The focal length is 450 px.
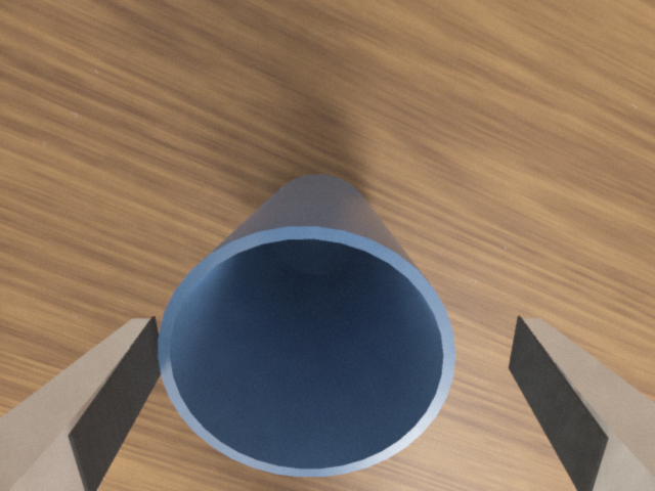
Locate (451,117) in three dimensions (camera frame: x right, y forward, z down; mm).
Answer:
(55, 196, -57)

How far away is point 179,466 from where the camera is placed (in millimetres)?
271

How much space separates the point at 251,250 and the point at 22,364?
16.4 centimetres

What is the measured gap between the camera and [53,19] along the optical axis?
0.18 metres

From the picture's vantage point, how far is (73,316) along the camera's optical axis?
0.767ft

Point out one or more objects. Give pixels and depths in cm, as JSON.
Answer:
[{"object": "cup", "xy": [307, 338], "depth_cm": 17.6}]

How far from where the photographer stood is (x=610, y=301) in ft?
0.75

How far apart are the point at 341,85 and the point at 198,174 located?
0.08 metres

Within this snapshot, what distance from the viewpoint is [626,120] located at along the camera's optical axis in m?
0.20

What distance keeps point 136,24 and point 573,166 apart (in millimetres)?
200

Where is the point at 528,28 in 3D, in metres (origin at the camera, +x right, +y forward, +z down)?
(0.083, 0.183, -0.089)

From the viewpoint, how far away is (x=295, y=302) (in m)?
0.20

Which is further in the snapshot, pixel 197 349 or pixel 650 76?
pixel 650 76

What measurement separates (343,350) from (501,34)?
0.14 metres

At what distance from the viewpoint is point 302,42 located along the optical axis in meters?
0.19

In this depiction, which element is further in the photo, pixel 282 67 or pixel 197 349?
pixel 282 67

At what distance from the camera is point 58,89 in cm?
19.3
